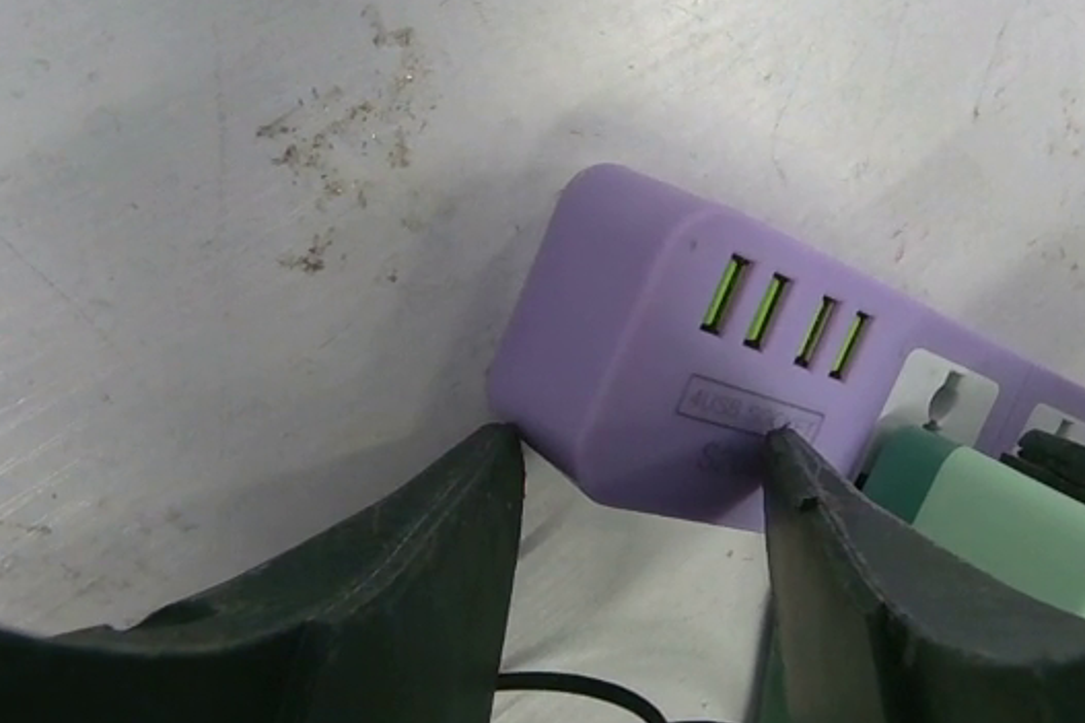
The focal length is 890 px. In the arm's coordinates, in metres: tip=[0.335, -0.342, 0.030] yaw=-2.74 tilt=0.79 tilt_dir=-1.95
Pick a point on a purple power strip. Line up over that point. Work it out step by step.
Purple power strip: at (647, 380)
Spot straight below the gripper: (640, 441)
Gap right in the picture ~ -0.004 m
Gap up in the picture ~ 0.016 m
Picture right, in the arm's axes = (cos(yaw), sin(yaw)) = (cos(-2.74), sin(-2.74)) = (-0.920, -0.391)
Picture up, in the arm's axes = (-sin(yaw), cos(yaw)) = (0.391, -0.920)
Move = gap right * picture right + gap up * picture up = -0.004 * (-0.920, -0.391) + 0.016 * (0.391, -0.920) = (0.010, -0.013) m
Target = tip + move = (0.335, -0.342) + (0.010, -0.013) = (0.345, -0.355) m
Distance to move = sqrt(0.010**2 + (-0.013)**2) = 0.016 m
Lined up already (within 0.02 m)? 0.016 < 0.02, so yes
